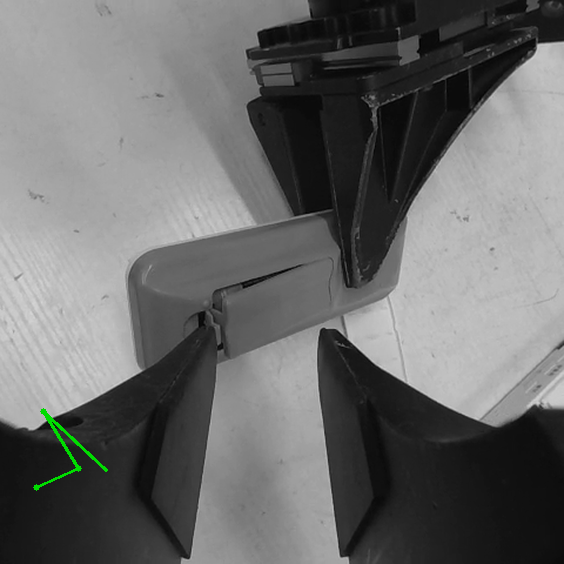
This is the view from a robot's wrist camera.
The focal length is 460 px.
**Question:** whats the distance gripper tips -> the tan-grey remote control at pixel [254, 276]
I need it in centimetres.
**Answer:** 2.6cm.

